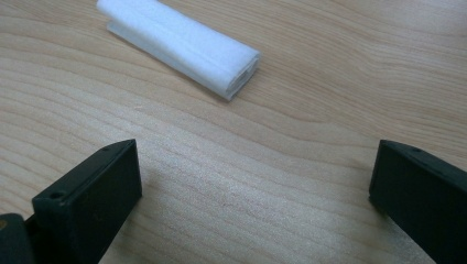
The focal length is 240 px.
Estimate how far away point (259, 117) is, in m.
0.11
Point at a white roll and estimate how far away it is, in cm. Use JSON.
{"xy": [206, 55], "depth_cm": 11.0}
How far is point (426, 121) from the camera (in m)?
0.11
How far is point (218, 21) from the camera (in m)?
0.14
